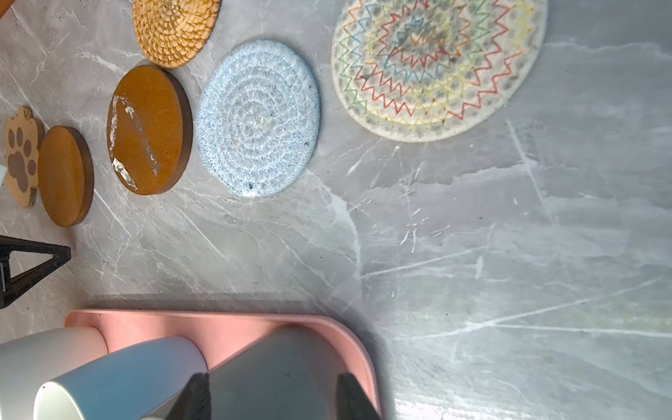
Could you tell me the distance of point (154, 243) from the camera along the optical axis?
297 millimetres

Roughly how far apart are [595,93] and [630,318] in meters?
0.095

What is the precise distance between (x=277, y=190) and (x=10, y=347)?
29.3 cm

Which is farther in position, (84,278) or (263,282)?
(84,278)

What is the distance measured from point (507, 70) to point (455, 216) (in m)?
0.072

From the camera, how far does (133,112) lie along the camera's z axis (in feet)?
0.915

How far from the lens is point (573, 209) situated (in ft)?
0.584

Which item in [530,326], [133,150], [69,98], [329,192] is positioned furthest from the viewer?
[69,98]

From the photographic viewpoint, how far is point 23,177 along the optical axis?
38.4 centimetres

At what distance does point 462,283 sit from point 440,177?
2.19 inches

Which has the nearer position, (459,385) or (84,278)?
(459,385)

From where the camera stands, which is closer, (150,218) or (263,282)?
(263,282)

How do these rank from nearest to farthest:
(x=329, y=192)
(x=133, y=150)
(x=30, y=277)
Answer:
1. (x=329, y=192)
2. (x=133, y=150)
3. (x=30, y=277)

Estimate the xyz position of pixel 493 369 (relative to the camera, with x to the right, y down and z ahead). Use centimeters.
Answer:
(8.0, 7.9, 19.7)

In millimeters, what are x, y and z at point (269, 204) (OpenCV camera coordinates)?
(-51, -4, 244)

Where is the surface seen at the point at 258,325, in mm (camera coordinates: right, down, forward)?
(-61, 82, 251)

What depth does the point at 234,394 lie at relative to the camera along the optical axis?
0.157 m

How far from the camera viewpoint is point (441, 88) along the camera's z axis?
188mm

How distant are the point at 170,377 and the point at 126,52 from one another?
0.918 ft

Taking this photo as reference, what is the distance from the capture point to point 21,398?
251 millimetres

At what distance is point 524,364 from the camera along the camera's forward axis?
0.628 ft

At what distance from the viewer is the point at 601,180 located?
0.174 metres

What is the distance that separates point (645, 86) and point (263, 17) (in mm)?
209
